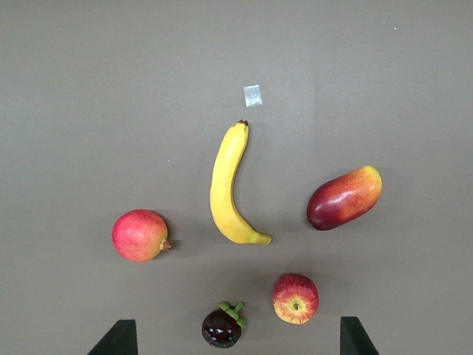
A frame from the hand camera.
Q1. how much sideways and how much vertical for the gripper to target the dark fruit at pixel (220, 326)
A1. Left by 5.2cm and down by 16.4cm.

Q2. How much should the claw move across and up or down to aim at the banana?
A2. Left by 3.7cm and up by 4.5cm.

Q3. Find the gripper displacement, left-right and up-down in the camera view, that aligns it with the mango-like fruit at pixel (343, 198).
A3. Right by 12.1cm and up by 3.1cm.

Q4. How far in front of the tool tip does the nubbed fruit at pixel (140, 236) sit along the tool axis, ignoring sideways offset?
A4. About 31.9cm.

Q5. How far forward of the tool tip is the banana, along the tool axis?
A5. About 34.9cm.

Q6. How far forward is the apple, measured from the fingertips along where the gripper points?
A6. About 32.6cm.

